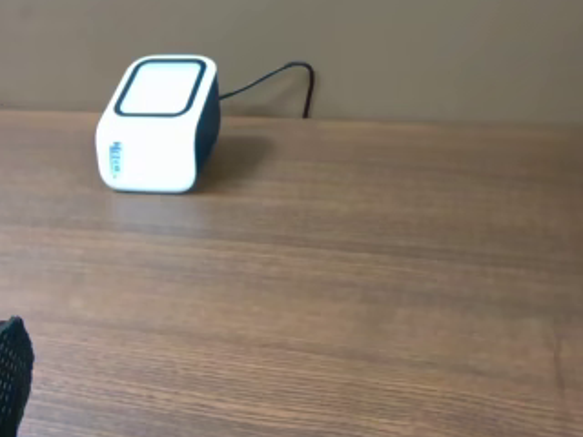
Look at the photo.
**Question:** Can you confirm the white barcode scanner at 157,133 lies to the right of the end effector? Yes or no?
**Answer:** no

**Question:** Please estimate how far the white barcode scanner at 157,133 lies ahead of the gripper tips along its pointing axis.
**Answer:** 37.6 cm

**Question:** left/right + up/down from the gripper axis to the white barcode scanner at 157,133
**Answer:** 13.4 cm to the left, 13.3 cm down

